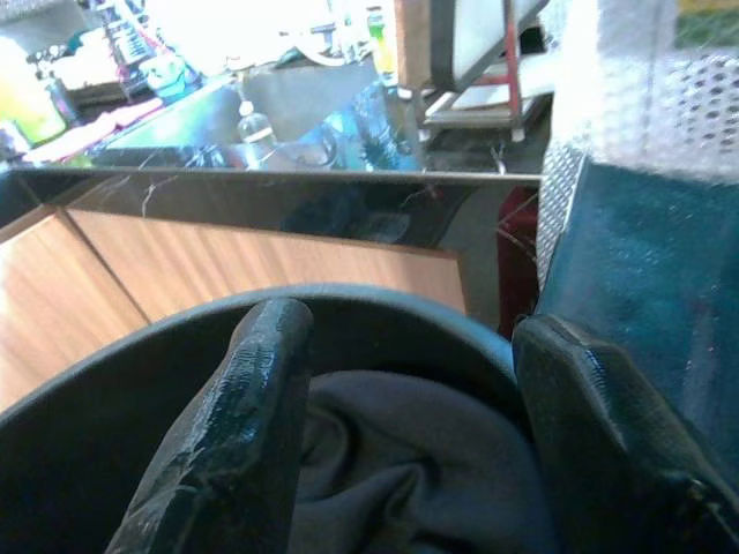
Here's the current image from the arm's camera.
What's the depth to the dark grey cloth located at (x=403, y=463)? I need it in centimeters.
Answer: 16.6 cm
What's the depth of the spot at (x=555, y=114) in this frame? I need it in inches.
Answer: 11.7 in
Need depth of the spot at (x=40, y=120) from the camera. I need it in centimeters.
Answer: 116.5 cm
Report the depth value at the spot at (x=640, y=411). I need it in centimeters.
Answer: 6.3 cm
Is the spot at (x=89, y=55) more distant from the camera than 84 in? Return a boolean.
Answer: false
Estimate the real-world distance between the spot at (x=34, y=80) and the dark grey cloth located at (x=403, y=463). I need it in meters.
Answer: 1.452 m
